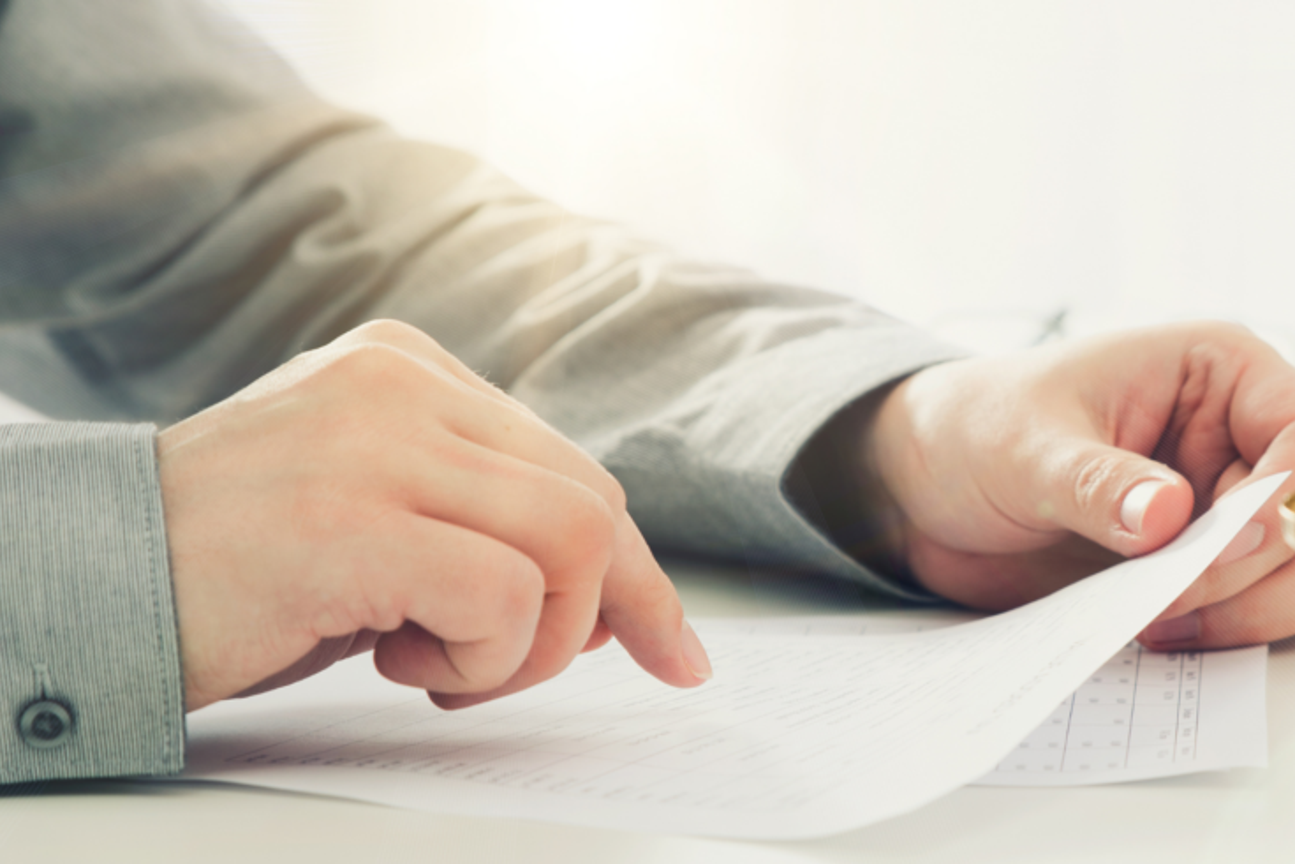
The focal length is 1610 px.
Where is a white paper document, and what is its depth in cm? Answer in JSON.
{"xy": [719, 729], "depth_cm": 33.3}
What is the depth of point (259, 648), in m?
0.31
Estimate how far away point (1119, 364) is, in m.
0.45
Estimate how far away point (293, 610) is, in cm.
31.2
